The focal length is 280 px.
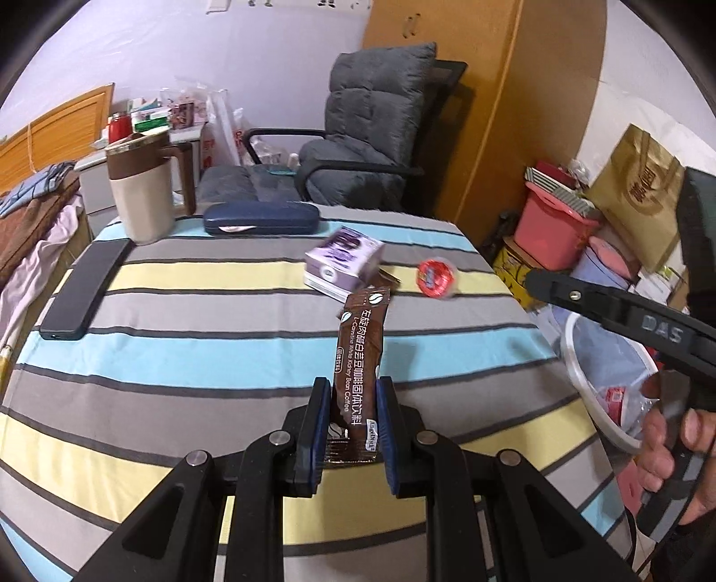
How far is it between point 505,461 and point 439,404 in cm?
13.1

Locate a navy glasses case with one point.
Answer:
(262, 217)

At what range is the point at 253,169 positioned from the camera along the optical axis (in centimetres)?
63.6

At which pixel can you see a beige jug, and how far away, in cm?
(143,190), 21.6 cm

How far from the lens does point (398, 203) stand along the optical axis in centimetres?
56.5

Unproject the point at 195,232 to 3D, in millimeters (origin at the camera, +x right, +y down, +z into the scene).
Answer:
(-199, -100, 291)

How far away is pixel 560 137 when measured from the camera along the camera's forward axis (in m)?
0.540

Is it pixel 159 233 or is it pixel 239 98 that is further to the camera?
pixel 239 98

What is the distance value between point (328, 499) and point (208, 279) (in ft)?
0.708

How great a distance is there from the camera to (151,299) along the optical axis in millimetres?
203

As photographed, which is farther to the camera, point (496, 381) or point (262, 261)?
point (262, 261)

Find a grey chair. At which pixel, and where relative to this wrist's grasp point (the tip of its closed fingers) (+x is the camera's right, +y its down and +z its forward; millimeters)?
(358, 148), offset (8, -424, 437)

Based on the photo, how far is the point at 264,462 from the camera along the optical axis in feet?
0.216

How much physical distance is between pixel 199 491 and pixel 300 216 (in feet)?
1.019

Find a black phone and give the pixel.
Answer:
[85, 288]

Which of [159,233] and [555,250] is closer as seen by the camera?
[159,233]

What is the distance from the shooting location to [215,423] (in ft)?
0.482

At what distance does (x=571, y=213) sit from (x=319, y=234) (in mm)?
649

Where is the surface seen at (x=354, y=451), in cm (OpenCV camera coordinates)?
(0.0, 5.5, 10.0)

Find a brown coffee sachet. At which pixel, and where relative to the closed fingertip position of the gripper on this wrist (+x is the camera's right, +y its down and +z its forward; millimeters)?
[360, 353], offset (3, -16, -1)

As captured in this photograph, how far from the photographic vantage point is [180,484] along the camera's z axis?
51mm

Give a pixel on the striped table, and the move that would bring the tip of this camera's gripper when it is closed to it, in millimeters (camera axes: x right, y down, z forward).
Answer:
[178,313], offset (-150, -34, 70)

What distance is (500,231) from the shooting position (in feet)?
2.388
